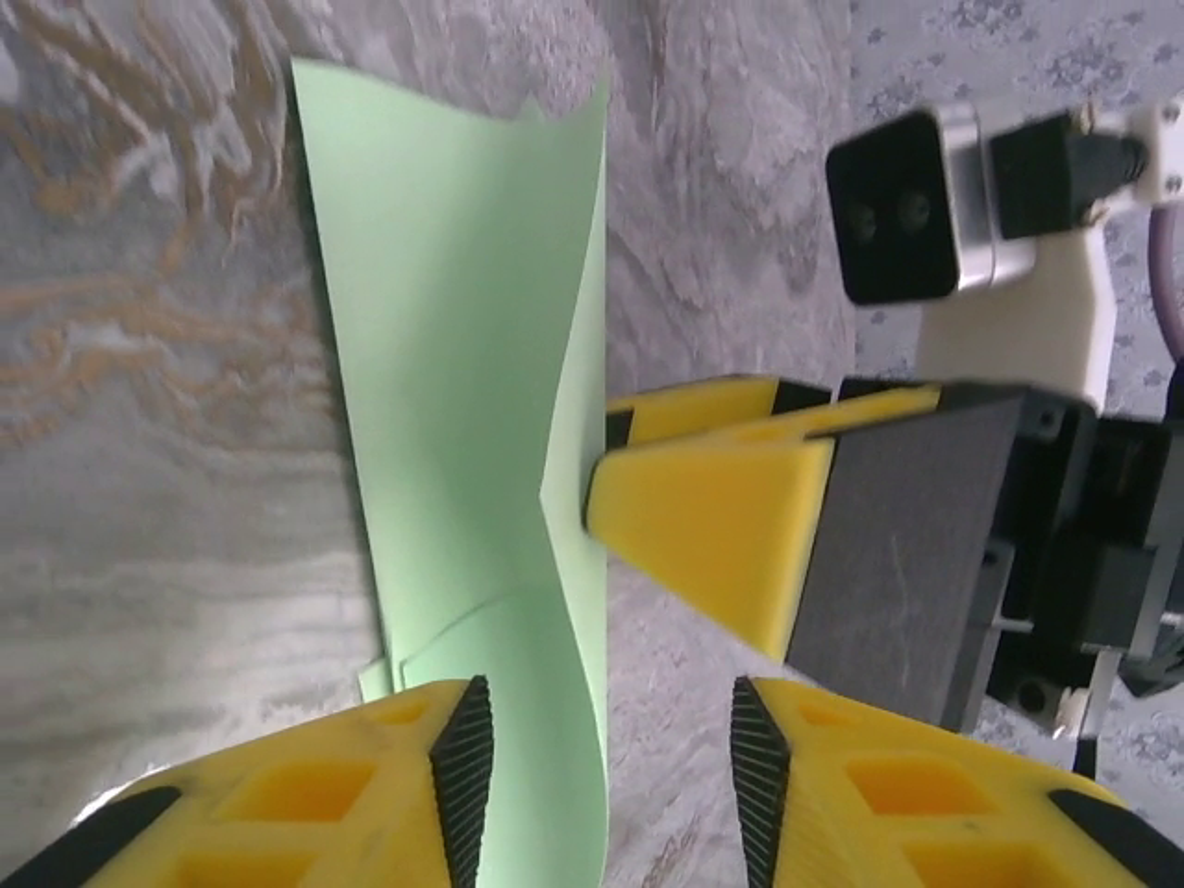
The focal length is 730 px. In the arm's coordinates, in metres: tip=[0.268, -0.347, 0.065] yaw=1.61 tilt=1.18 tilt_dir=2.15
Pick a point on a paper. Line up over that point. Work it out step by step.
Paper: at (463, 370)
Where the gripper would land: (326, 671)
Error right in the picture: about 0.029 m
Error up in the picture: about 0.052 m
Picture right, in the arm's axes = (cos(yaw), sin(yaw)) = (cos(1.61), sin(1.61)) = (-0.039, 0.999)
Picture up, in the arm's axes = (-sin(yaw), cos(yaw)) = (-0.999, -0.039)
Move = error right * picture right + error up * picture up = 0.029 * (-0.039, 0.999) + 0.052 * (-0.999, -0.039) = (-0.053, 0.027) m
Target = tip + move = (0.268, -0.347) + (-0.053, 0.027) = (0.215, -0.320) m
Distance to move = sqrt((-0.053)^2 + 0.027^2) = 0.059 m
Lined up already (within 0.02 m)? 0.059 >= 0.02, so no
